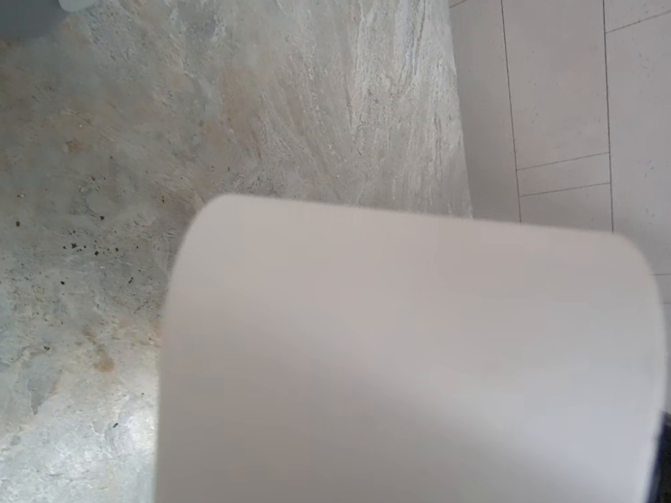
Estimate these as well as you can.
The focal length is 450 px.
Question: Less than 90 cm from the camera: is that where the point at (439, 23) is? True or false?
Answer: True.

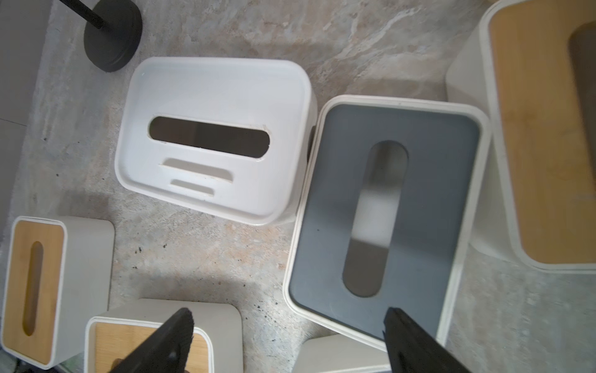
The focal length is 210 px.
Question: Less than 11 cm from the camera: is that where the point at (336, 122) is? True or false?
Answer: False.

